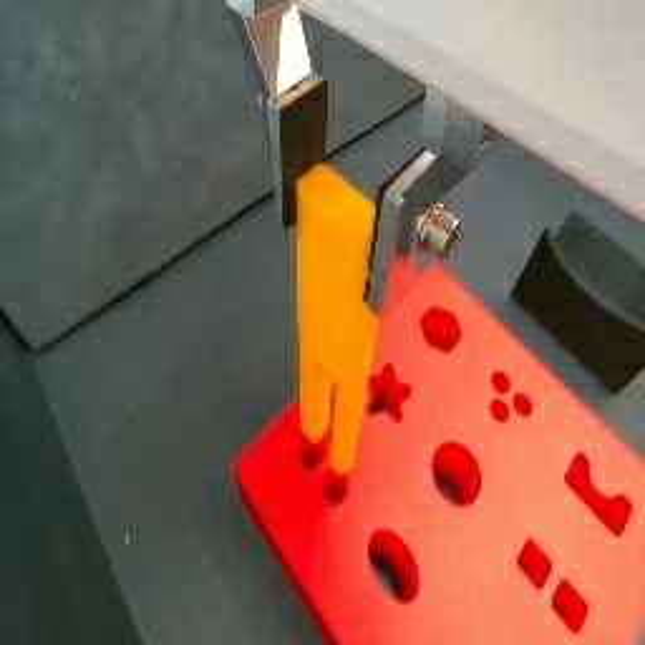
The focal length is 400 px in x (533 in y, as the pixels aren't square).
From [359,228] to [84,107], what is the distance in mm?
340

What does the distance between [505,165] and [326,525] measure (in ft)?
1.462

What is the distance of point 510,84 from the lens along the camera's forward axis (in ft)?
0.208

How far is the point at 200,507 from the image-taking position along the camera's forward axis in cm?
31.0

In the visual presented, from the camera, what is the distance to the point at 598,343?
36.5 centimetres

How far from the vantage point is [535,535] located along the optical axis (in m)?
0.263

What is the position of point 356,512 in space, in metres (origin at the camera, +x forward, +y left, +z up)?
(0.266, -0.028, -0.095)

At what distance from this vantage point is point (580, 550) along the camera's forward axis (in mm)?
260

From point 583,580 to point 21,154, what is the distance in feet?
1.623

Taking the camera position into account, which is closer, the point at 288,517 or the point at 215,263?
the point at 288,517

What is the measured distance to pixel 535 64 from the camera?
6.1cm

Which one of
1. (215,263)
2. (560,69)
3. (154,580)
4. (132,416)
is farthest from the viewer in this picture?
(215,263)

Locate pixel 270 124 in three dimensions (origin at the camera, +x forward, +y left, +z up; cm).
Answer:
(13.6, 1.5, 5.2)

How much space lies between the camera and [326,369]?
0.199 metres

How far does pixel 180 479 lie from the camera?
0.319 meters

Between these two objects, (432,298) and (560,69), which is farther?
(432,298)

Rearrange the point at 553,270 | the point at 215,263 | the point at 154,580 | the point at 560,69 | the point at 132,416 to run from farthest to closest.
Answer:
the point at 215,263, the point at 553,270, the point at 132,416, the point at 154,580, the point at 560,69

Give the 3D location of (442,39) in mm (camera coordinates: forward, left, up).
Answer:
(68, -22, 37)

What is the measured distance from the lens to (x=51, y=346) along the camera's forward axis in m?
0.369

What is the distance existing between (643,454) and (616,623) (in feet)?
0.516

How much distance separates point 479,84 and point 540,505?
27.4 centimetres

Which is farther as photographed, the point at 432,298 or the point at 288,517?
the point at 432,298

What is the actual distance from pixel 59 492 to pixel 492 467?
0.314 meters
